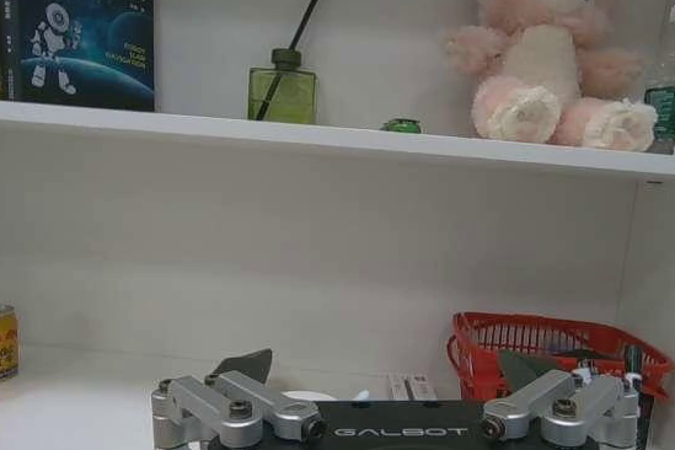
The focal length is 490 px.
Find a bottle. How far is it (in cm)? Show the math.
Pixel: (280, 96)
Edge pixels: (250, 84), (315, 88)
Span in pixels = √((315 - 250)² + (88 - 84)²) = 65 px
Actual span ≈ 8.8 cm
Distance from the camera = focal length × actual span / span in pixels = 490 × 8.8 / 65 = 66.3 cm
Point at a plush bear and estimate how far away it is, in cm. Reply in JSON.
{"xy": [553, 25], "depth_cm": 56.8}
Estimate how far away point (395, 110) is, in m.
0.688
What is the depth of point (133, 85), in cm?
64.3
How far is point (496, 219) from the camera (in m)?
0.703
